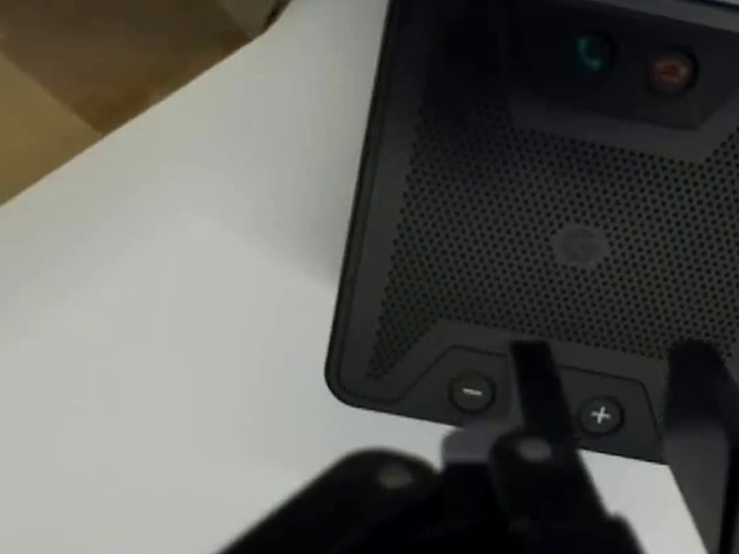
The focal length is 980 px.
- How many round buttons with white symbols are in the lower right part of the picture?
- There are two round buttons with white symbols.
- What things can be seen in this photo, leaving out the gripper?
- black speakerphone, white tabletop, brown surfaces
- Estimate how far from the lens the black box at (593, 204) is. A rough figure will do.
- 241mm
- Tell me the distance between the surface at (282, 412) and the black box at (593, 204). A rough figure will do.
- 157mm
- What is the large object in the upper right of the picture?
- a black speakerphone
